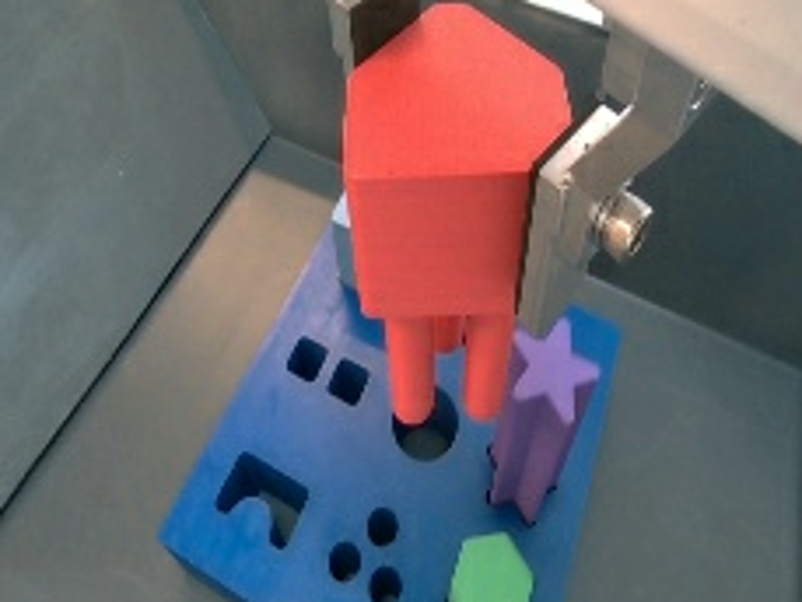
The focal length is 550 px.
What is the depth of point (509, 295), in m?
0.146
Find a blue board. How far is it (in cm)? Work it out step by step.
Location: (344, 526)
Opposite edges: (213, 438), (571, 549)
Span in the image = √((571 − 213)² + (549 − 438)²) = 375 px
Physical span ≈ 22.8 cm
Distance = focal length × physical span ÷ span in the image = 550 × 22.8 ÷ 375 = 33.4 cm
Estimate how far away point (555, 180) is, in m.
0.108
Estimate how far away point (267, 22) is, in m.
0.491
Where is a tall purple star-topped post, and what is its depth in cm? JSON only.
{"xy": [551, 390], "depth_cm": 25.5}
